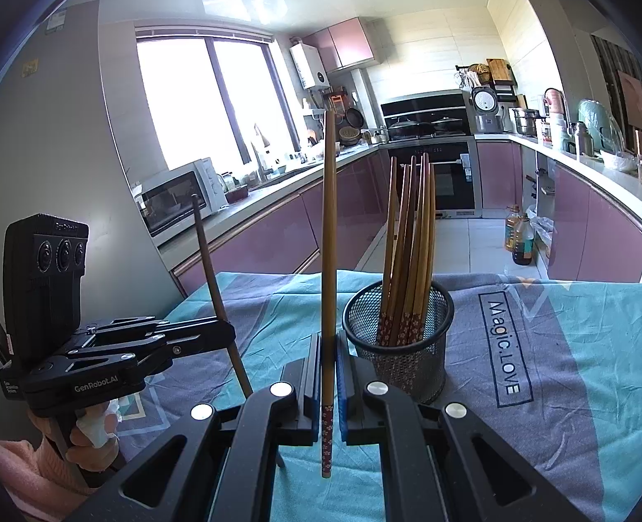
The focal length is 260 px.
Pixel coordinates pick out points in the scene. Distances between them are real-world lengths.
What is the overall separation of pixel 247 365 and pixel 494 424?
30.3 cm

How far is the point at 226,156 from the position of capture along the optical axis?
1700mm

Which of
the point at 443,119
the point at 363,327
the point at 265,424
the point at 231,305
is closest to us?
the point at 265,424

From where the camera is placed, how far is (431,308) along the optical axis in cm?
20.8

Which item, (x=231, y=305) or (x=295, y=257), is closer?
(x=231, y=305)

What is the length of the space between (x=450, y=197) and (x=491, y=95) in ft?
4.007

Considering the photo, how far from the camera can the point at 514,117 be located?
1.459 m

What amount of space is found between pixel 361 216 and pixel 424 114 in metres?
1.386

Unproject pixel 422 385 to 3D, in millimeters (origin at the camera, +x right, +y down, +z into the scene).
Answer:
(85, 103, 183)

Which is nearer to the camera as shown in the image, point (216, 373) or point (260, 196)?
point (216, 373)

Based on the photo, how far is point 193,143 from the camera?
145.5 cm

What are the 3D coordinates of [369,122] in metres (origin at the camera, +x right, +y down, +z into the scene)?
(0.560, -1.636, 2.660)

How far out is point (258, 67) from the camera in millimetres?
1923

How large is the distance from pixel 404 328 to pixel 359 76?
122.80 inches

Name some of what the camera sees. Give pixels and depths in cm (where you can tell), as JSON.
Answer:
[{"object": "microwave", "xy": [179, 199], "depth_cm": 88.1}, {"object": "dark brown chopstick", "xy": [208, 265]}, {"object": "black mesh holder", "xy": [401, 344]}]

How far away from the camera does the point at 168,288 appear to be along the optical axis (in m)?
0.569

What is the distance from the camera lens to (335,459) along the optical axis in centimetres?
17.6

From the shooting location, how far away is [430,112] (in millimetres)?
2098
